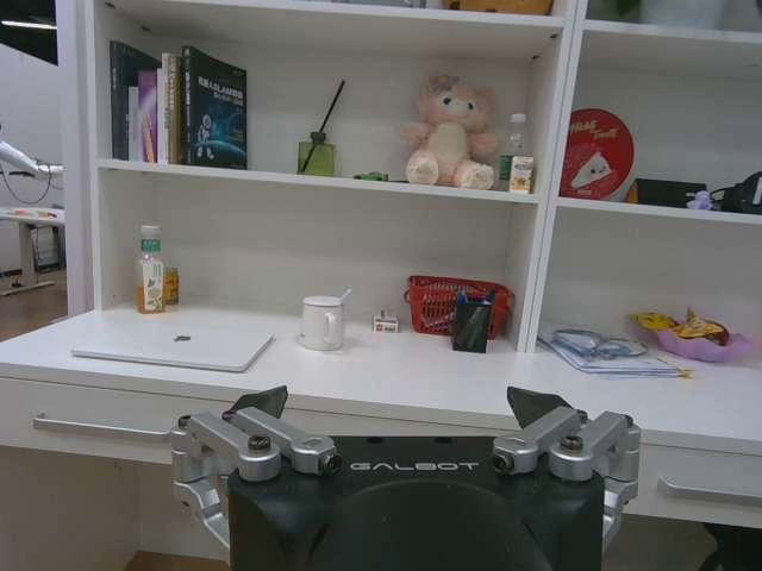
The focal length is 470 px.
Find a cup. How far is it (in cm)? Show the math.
Location: (322, 312)
Edge pixels: (321, 296), (321, 350)
Apparent span = 350 − 296 = 54 px
Physical span ≈ 10.7 cm
Distance from the camera = focal length × physical span / apparent span = 470 × 10.7 / 54 = 93.1 cm
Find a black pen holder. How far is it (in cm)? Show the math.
Location: (472, 314)
Edge pixels: (467, 352), (474, 301)
Apparent span = √((474 − 467)² + (352 − 301)²) = 51 px
Physical span ≈ 11.2 cm
Distance from the camera = focal length × physical span / apparent span = 470 × 11.2 / 51 = 103.2 cm
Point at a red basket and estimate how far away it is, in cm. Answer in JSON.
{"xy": [430, 296], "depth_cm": 108.5}
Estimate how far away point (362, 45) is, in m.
1.11
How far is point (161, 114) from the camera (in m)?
1.04
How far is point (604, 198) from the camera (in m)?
1.11
